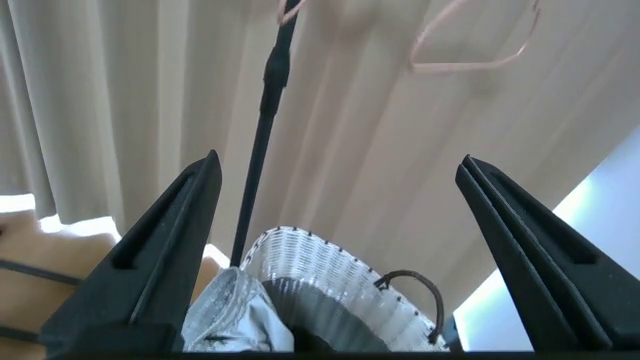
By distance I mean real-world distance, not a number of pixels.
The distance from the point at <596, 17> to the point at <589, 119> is 22 cm.
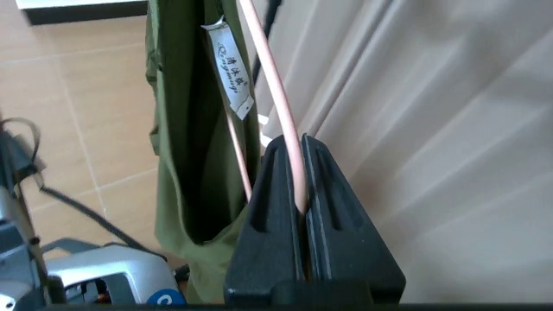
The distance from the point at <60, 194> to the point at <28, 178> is 14 cm.
